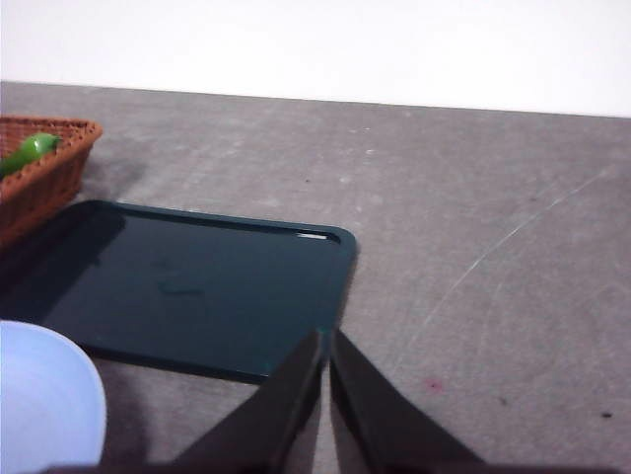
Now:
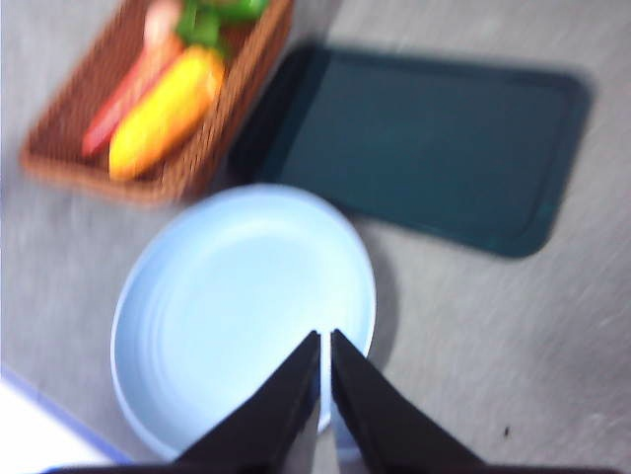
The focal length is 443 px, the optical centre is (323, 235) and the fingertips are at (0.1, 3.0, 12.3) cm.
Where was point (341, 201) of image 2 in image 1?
[90, 341]
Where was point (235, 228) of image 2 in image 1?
out of view
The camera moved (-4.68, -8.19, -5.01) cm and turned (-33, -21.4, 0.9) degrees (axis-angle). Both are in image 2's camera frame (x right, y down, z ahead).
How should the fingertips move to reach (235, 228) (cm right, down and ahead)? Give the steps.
In image 1: out of view, so can't triangulate
Depth ≈ 36.1 cm
Right of the camera = (x − centre x) × depth / focal length = (235 − 323) × 36.1 / 443 = -7.2 cm
Down from the camera = (y − centre y) × depth / focal length = (228 − 235) × 36.1 / 443 = -0.6 cm
From the fingertips = (right, down, depth) − fingertips = (-7.2, -0.6, 36.1) − (0.1, 3.0, 12.3) = (-7.3, -3.6, 23.8) cm
Between the fingers? no
